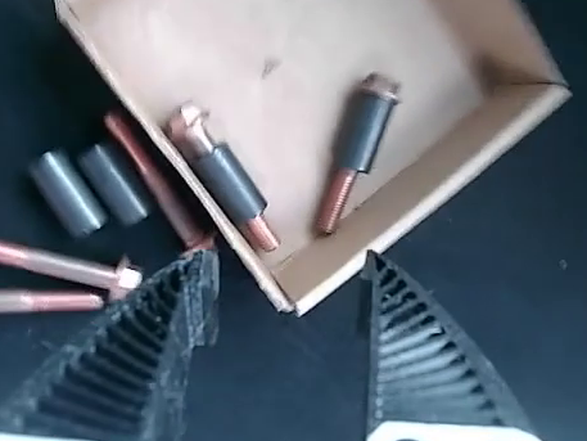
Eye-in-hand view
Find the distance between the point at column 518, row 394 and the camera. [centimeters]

33.1

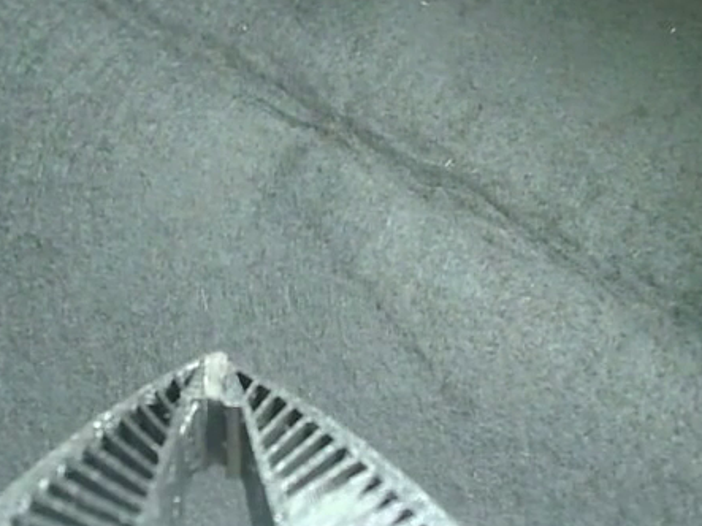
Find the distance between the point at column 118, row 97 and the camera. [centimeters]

23.6

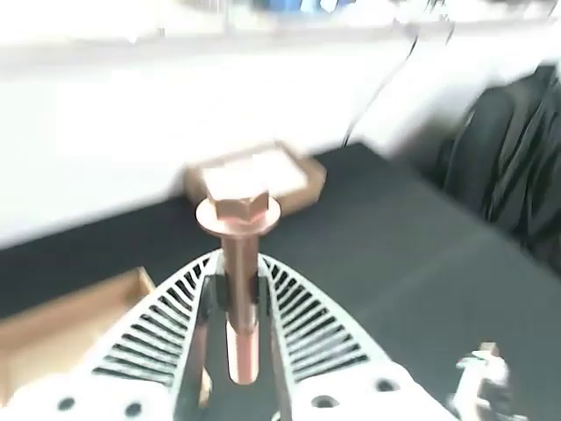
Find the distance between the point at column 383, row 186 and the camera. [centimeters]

88.3

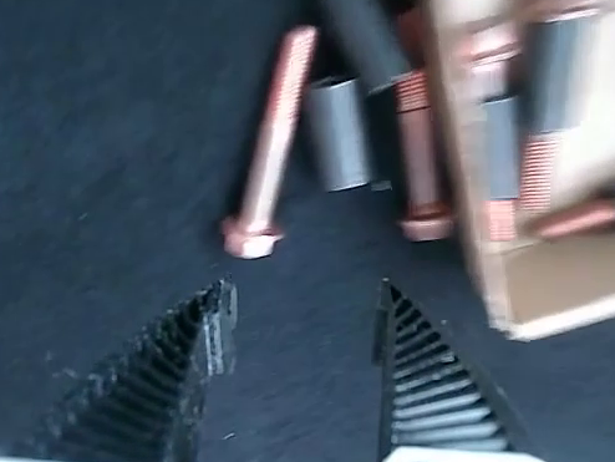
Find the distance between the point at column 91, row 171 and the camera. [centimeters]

20.0

